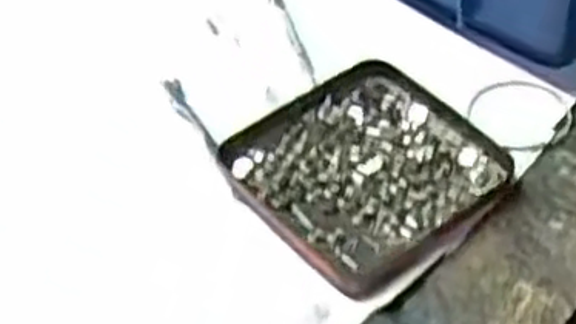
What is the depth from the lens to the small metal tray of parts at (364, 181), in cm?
41.4
